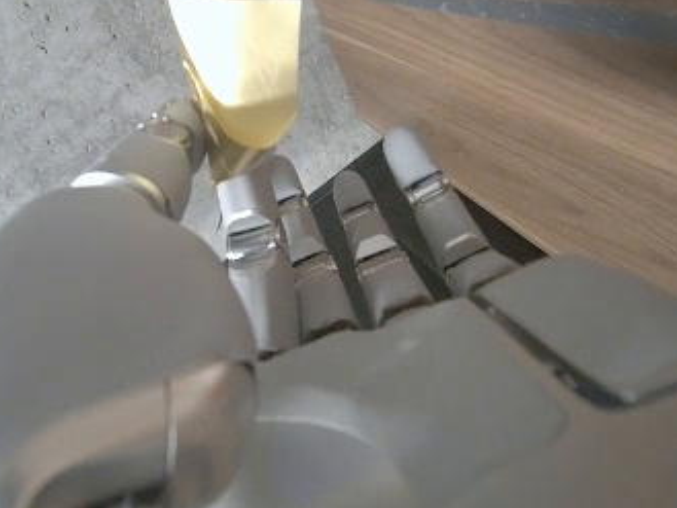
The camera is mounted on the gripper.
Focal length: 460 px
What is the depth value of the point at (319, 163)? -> 90.1cm.
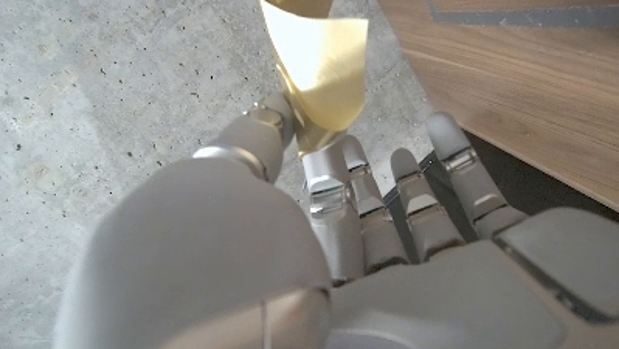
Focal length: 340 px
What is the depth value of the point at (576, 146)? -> 40.1cm.
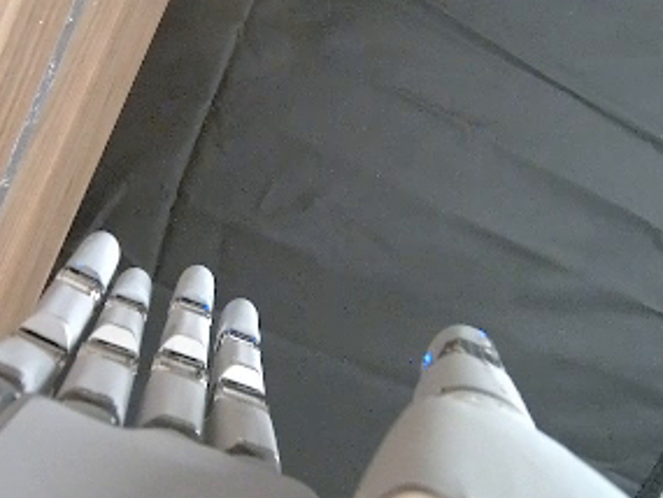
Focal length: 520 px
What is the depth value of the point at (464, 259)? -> 67.6cm.
